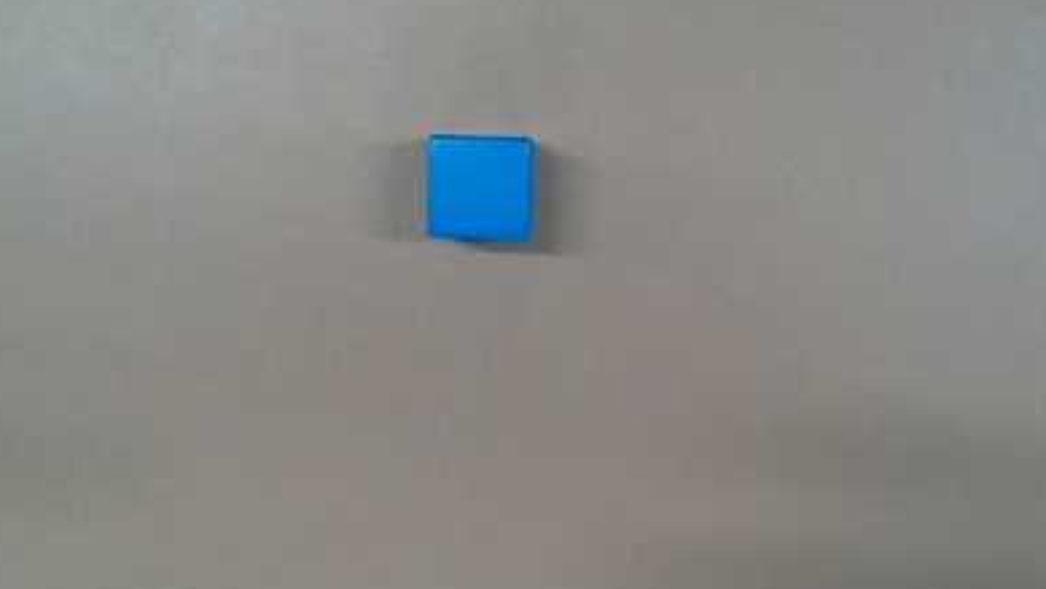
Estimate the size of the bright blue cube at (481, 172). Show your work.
Actual size ≈ 5.0 cm
Edge pixels: (481, 135), (481, 240)
Apparent size = 240 − 135 = 105 px
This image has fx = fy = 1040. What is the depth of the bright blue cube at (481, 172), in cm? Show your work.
Depth = focal length × actual size ÷ apparent size = 1040 × 5.0 ÷ 105 = 49.5 cm
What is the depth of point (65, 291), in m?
0.571
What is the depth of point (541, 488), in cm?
57.6
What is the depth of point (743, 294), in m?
0.552
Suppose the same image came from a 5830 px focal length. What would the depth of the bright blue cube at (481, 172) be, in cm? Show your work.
Depth = focal length × actual size ÷ apparent size = 5830 × 5.0 ÷ 105 = 277.6 cm
